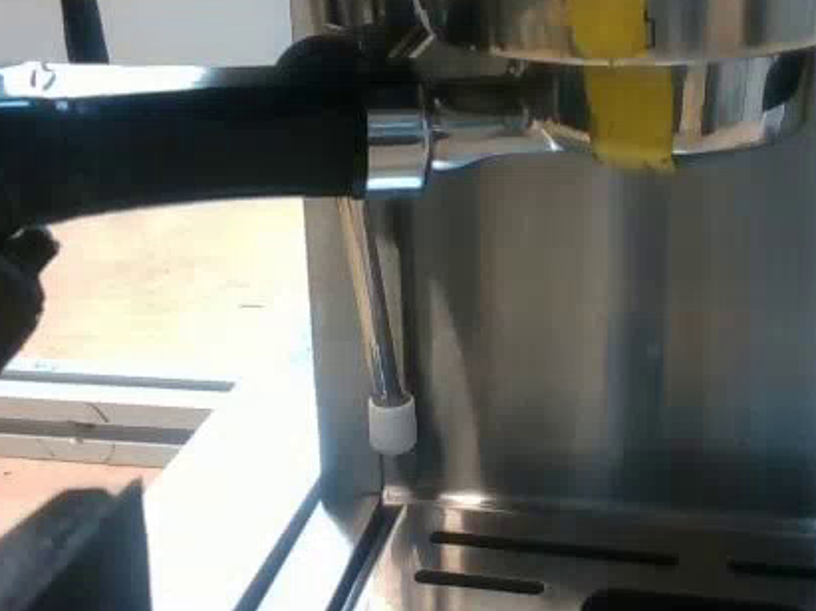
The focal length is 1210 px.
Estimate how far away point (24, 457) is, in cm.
48.5
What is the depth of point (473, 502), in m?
0.342
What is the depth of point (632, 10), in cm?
18.5
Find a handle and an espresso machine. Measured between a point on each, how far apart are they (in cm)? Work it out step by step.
Handle: at (165, 133), depth: about 21.7 cm
Espresso machine: at (707, 187), depth: about 29.6 cm
Gap across the image: about 11.1 cm
Depth gap = 29.6 - 21.7 = 7.9 cm
Distance = sqrt(gap across the image^2 + depth gap^2) = sqrt(11.1^2 + 7.9^2) = 13.6 cm
